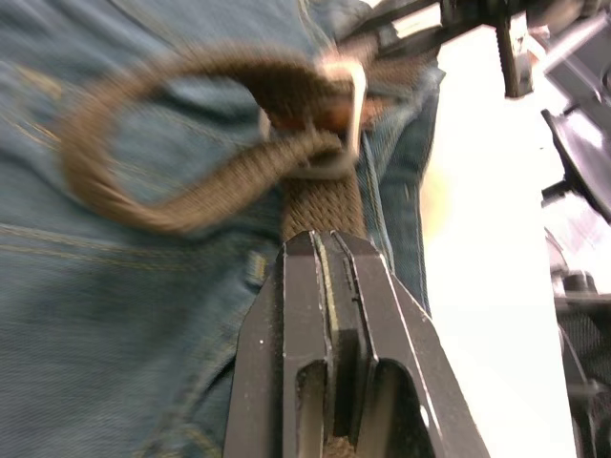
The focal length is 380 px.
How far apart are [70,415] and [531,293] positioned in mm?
277

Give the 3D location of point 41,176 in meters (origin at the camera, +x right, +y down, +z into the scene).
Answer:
(-0.110, -0.022, 0.157)

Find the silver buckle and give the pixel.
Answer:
(355, 100)

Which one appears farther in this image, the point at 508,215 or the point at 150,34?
the point at 508,215

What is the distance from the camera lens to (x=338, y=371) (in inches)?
2.44

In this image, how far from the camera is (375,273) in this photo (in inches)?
2.76

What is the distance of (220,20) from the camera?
253mm

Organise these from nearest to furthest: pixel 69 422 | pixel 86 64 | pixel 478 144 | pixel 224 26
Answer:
1. pixel 69 422
2. pixel 86 64
3. pixel 224 26
4. pixel 478 144

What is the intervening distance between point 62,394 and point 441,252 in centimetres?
21.1

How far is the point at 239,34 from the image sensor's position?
0.830ft

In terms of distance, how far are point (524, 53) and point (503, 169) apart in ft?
0.487

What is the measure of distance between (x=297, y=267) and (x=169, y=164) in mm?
134

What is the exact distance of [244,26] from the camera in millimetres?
260

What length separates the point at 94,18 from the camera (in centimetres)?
20.6

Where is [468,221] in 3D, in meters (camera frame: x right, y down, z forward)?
(0.119, -0.005, 0.270)

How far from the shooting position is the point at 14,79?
17.3 centimetres

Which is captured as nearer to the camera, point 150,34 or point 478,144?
point 150,34

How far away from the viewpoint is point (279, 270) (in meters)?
0.071
